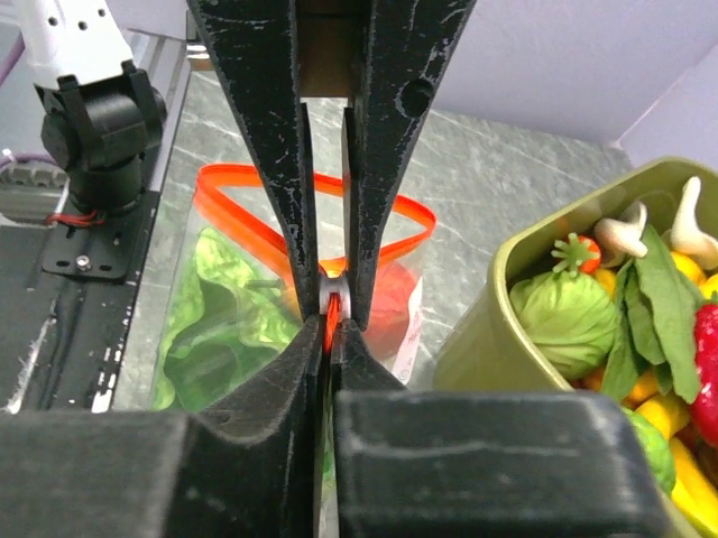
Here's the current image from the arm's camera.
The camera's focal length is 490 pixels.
**Question:** Tell me how far into the scene the spot at 77,251 sits, measured from the camera. (in millimetres) Roughly is fine. Digits only.
**Answer:** 432

**Question:** Tell me how far into the scene the spot at 31,321 sits, measured from the camera. (in millimetres) Roughly is fine. Digits only.
**Answer:** 393

**Question:** Tell me how far into the scene the spot at 67,33 sits, measured from the camera. (in millimetres) Roughly is fine. Digits only.
**Answer:** 331

**Question:** Tell me how far into the scene the spot at 258,70 sits, measured from the camera. (in millimetres) Roughly is fine. Digits only.
**Answer:** 100

**Question:** Tell me how far into the scene the spot at 442,277 sits, measured from the camera. (in millimetres) Roughly is fine. Digits only.
**Answer:** 553

**Question:** Tell me how far into the scene the spot at 211,118 sits, measured from the camera. (in millimetres) Roughly is fine. Digits only.
**Answer:** 593

